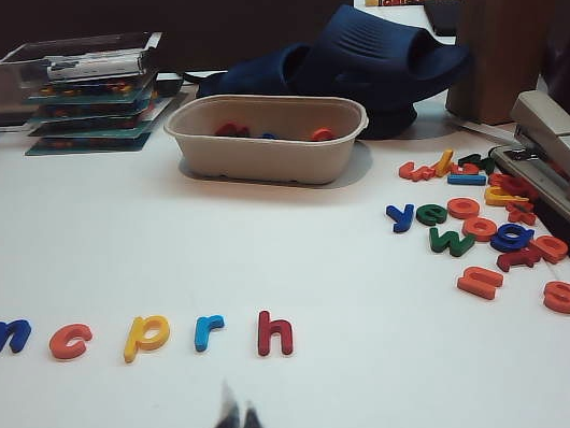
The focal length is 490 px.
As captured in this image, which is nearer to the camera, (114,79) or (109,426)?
(109,426)

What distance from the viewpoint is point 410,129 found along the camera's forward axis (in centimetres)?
54.3

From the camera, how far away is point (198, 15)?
2.155 feet

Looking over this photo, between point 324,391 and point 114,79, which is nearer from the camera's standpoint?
point 324,391

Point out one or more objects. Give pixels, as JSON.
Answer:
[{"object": "beige oval bowl", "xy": [264, 139]}]

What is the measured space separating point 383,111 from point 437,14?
57.9cm

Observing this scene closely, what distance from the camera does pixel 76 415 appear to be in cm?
25.3

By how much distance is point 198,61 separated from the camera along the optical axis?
69.1cm

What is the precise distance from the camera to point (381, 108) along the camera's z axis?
503 millimetres

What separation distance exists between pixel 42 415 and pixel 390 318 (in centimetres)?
20.1

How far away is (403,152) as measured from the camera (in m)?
0.50

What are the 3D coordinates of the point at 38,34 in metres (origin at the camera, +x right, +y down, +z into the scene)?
(-0.336, -0.244, 0.678)

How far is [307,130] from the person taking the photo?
51.4cm

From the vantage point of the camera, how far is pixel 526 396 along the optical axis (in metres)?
0.25

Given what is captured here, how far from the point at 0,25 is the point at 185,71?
0.25 meters

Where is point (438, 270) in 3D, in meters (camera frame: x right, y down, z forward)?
(0.106, 0.039, 0.336)

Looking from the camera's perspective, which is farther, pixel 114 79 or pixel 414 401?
pixel 114 79

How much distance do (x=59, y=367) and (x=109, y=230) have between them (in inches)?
5.66
